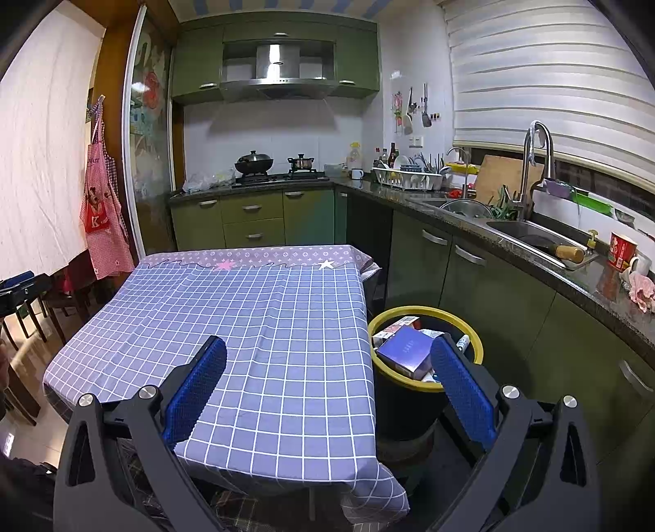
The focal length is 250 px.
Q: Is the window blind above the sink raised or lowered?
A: Lowered
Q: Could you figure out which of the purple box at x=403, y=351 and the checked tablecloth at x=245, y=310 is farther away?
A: Of the purple box at x=403, y=351 and the checked tablecloth at x=245, y=310, the more remote from the camera is the checked tablecloth.
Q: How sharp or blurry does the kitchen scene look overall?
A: The scene looks fairly sharp overall, with most objects easy to make out.
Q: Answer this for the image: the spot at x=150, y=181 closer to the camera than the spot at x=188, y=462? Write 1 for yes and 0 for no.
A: 0
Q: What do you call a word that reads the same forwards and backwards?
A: A palindrome
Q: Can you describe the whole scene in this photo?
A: This is a kitchen with green cabinets, dark countertops, a stove beneath a metal range hood, and a sink by a window. A table with a blue and white checked cloth stands in the foreground, next to a bin holding boxes and packaging. Two dark gripper jaws with blue pads reach in from the bottom of the view.
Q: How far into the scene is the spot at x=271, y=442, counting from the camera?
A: The depth of the spot at x=271, y=442 is 8.6 in.
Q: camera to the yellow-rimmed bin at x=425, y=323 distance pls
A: The yellow-rimmed bin at x=425, y=323 lies at roughly 20.5 in from the camera.
